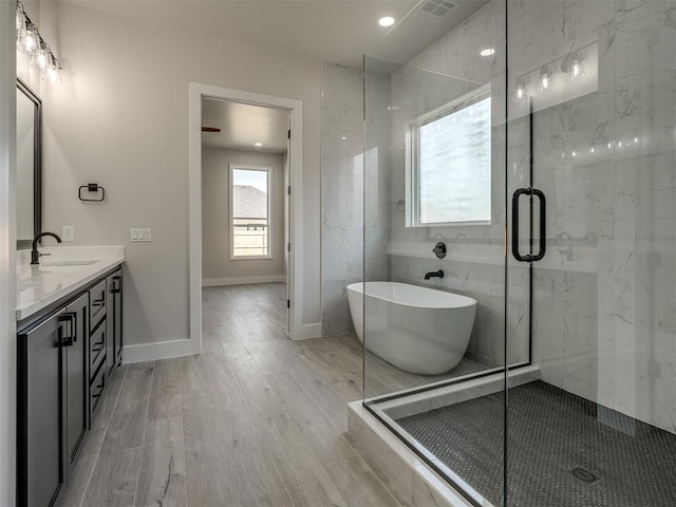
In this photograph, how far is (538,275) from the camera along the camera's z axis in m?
2.39

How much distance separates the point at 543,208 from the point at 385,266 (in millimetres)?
1103

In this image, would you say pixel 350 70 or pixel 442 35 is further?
pixel 350 70

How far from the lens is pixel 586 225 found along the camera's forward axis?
6.95 feet

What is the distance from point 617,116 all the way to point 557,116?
14.4 inches

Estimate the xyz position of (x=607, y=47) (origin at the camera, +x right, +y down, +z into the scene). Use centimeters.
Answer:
(153, -117, 201)

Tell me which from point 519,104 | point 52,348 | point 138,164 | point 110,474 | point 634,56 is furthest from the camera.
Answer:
point 138,164

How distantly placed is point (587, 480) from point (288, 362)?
6.76 feet

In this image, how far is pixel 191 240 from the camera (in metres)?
3.12

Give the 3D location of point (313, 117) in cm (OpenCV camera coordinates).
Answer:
(-25, -139, 363)

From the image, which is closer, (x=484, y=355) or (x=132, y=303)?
(x=484, y=355)

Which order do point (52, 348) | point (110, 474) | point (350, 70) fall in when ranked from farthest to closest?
point (350, 70) → point (110, 474) → point (52, 348)

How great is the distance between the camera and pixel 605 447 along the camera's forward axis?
5.60 feet

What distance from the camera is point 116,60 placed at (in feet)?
9.45

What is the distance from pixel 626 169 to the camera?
1.92 metres

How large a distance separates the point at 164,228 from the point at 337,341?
192 centimetres

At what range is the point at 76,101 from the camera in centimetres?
276

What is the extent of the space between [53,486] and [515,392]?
222 cm

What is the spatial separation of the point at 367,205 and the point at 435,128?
0.73m

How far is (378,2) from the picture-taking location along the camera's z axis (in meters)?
2.77

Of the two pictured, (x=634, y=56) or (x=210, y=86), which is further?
(x=210, y=86)

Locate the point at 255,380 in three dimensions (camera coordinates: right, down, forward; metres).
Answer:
(-0.60, 0.92, 2.58)

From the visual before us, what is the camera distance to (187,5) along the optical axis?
9.14ft
